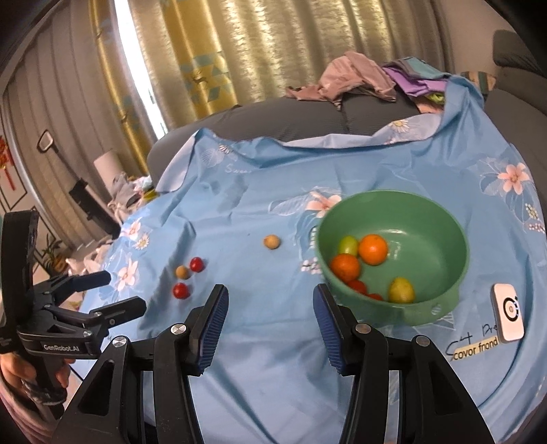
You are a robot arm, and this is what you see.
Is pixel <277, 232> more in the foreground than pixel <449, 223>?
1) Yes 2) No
2)
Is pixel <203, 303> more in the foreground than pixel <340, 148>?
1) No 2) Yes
2)
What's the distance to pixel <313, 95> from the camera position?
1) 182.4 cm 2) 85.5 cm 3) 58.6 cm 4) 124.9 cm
3)
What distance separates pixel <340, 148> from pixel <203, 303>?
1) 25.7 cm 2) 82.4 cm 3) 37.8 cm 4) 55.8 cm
4)
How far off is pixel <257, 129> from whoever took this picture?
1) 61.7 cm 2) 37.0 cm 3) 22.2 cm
1)
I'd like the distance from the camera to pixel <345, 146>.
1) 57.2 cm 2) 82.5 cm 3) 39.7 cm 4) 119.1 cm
1)
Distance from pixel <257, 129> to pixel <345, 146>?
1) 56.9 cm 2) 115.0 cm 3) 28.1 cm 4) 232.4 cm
3)
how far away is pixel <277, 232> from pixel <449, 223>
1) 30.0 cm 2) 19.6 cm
1)
